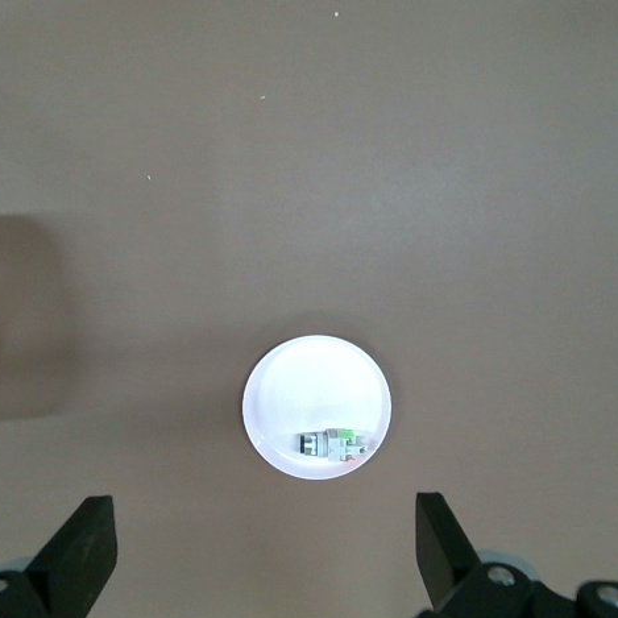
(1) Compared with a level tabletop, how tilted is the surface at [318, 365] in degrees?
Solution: 1
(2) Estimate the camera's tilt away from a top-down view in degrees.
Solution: 6
